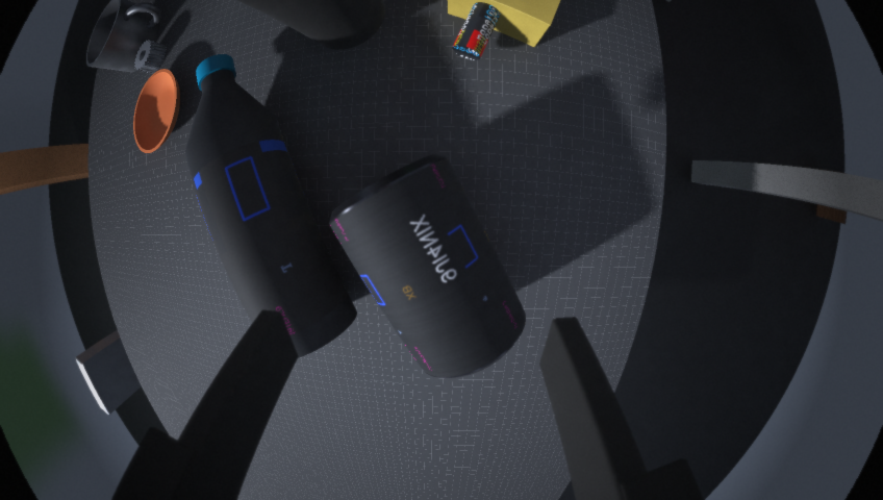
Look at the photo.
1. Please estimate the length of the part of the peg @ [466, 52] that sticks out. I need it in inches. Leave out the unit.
1.4
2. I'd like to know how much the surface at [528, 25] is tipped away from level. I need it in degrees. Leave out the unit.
90
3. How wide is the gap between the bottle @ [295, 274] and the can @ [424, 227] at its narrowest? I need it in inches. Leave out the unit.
0.7
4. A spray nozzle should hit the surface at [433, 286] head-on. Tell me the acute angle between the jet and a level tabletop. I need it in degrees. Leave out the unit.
83
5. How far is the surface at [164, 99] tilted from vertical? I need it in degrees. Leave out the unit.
89
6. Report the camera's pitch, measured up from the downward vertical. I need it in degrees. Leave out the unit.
15
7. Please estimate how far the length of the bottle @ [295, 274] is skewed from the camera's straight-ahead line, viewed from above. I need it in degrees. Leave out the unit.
26
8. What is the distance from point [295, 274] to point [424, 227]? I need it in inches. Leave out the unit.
3.2
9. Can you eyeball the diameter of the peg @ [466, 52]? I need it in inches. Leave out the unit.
0.7
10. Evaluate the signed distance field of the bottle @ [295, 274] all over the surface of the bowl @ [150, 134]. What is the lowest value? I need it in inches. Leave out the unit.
2.1
